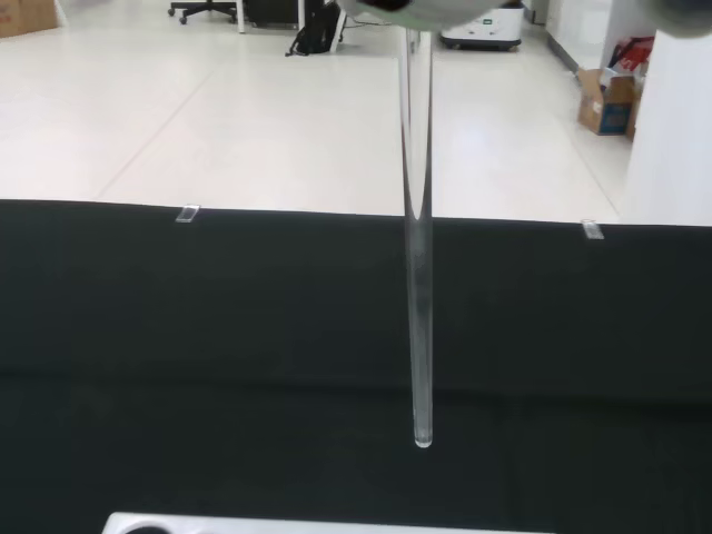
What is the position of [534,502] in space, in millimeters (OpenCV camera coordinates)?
(121, 162, 473)

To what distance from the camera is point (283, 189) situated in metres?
2.63

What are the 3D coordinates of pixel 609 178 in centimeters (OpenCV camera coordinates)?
(101.7, -36.3, 278.4)

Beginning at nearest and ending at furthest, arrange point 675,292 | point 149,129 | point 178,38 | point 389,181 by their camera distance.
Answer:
point 675,292, point 389,181, point 149,129, point 178,38

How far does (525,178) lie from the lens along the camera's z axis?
2780 mm

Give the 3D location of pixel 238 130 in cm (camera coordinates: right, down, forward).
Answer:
(-56.7, -64.6, 320.8)

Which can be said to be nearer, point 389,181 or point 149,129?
point 389,181

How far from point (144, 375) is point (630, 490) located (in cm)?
39.3

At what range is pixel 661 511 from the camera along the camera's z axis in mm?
469

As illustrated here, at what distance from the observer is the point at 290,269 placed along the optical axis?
742mm

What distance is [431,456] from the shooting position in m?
0.51

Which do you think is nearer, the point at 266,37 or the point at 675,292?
the point at 675,292

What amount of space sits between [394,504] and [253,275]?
33.3cm

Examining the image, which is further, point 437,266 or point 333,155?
point 333,155

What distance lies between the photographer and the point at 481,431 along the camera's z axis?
533 millimetres

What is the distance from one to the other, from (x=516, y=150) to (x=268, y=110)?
126.6cm

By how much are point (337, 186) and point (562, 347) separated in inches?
82.60

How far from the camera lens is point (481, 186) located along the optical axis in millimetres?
2704

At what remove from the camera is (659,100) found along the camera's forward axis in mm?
1659

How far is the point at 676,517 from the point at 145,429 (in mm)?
387

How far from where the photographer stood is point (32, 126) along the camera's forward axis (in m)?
3.17

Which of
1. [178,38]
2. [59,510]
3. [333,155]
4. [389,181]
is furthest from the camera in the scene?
[178,38]

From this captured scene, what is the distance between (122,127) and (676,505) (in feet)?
10.30
